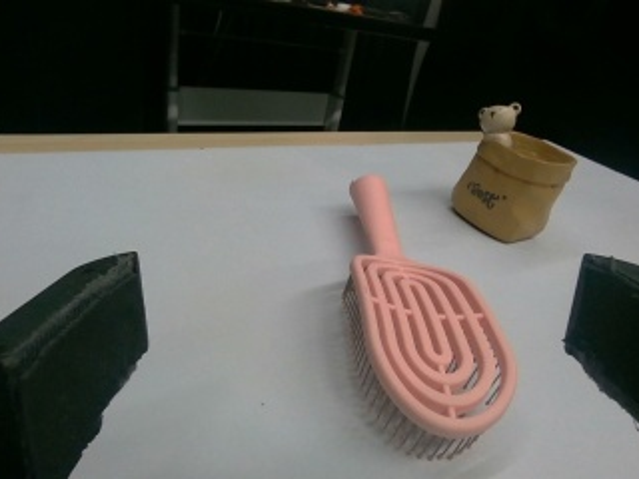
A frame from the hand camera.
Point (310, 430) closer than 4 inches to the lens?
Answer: No.
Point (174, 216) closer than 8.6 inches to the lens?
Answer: No.
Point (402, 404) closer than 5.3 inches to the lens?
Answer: No.
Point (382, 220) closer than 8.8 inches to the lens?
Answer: No.
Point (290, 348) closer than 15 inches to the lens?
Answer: Yes.
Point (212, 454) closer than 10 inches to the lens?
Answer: Yes.
